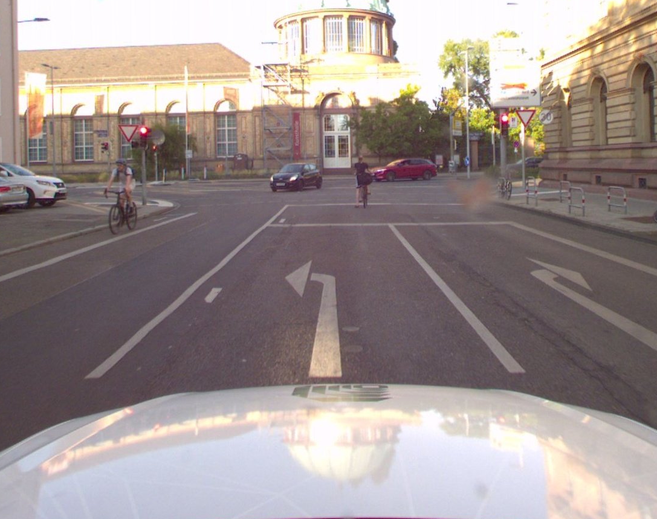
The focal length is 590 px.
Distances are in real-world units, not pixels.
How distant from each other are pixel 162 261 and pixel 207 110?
50.2 meters

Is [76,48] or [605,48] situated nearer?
[605,48]

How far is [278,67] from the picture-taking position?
5492 centimetres

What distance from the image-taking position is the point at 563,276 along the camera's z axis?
765cm

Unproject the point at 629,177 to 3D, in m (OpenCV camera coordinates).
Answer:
(9.86, -2.69, 18.94)

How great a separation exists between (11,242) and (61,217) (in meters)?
5.31

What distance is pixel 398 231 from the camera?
1294 centimetres

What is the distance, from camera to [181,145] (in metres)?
53.3

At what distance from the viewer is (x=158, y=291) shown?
7353 millimetres

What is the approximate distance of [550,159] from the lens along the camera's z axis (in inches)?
1030

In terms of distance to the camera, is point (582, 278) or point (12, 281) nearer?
point (582, 278)

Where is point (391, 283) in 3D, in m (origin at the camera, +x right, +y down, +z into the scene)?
(0.78, 0.27, 7.39)

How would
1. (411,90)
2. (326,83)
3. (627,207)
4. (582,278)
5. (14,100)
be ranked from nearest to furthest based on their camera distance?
(582,278) → (627,207) → (14,100) → (411,90) → (326,83)

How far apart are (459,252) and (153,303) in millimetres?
5187

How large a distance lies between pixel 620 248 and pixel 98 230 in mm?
12278

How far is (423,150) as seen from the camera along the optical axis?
53348mm

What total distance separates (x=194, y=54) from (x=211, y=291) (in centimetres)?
5976

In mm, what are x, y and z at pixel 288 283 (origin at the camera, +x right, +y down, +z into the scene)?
(-497, 258, 7499)

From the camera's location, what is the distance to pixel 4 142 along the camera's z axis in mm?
26260

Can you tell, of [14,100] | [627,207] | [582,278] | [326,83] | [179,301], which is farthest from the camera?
[326,83]

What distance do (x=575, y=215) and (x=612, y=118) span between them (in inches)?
297

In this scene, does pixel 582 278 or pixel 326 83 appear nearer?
pixel 582 278

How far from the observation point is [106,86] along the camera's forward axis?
187 ft
